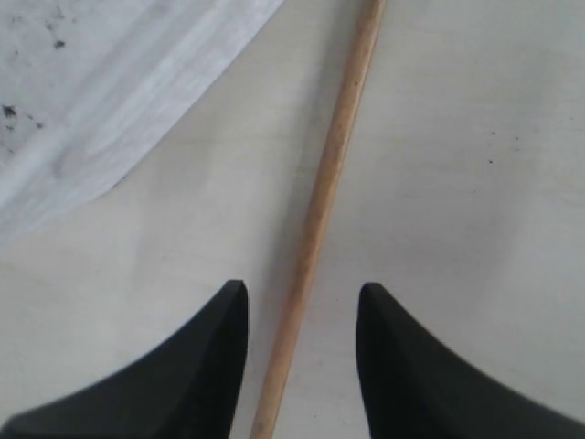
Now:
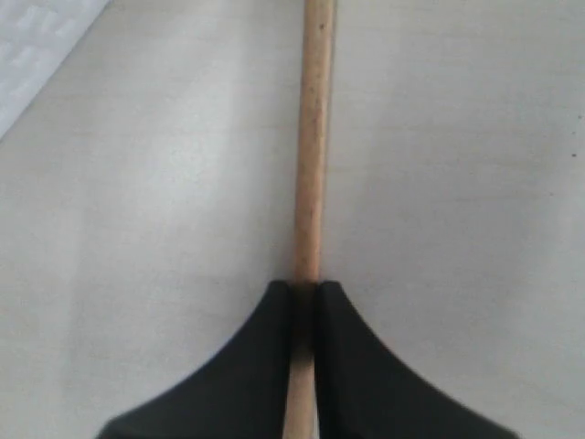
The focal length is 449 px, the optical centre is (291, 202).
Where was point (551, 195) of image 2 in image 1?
[473, 206]
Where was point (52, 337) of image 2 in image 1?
[102, 310]
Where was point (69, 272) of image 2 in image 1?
[119, 258]
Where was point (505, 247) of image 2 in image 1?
[442, 244]
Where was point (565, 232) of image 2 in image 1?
[485, 233]
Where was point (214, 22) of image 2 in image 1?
[235, 81]
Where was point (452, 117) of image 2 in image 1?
[401, 149]
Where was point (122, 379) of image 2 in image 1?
[153, 344]
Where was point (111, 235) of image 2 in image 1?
[153, 230]
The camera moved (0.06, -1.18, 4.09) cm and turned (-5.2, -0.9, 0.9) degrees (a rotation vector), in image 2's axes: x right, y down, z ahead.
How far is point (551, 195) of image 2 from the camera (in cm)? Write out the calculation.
Match in image 1: (473, 206)
Lens distortion: small
Corrected for the turn = (473, 206) rotated by (5.2, 0.9, -0.9) degrees = (482, 162)
Shift in x = 482 - 551 = -69 px
Pixels from centre = 482 - 291 = 191 px
Depth = (focal length · move right - pixels from centre · move ahead) / shift = (449 · 0.06 - 191 · 4.09) / (-69) = (26.94 - 781.19) / (-69) = -754.25 / (-69) = 10.9 cm
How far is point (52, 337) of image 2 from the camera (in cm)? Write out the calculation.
Match in image 1: (102, 310)
Lens distortion: small
Corrected for the turn = (102, 310) rotated by (5.2, 0.9, -0.9) degrees = (115, 270)
Shift in y = 270 - 337 = -67 px
Pixels from centre = 270 - 202 = 68 px
Depth = (focal length · move down - pixels from centre · move ahead) / shift = (449 · (-1.18) - 68 · 4.09) / (-67) = (-529.82 - 278.12) / (-67) = -807.94 / (-67) = 12.1 cm
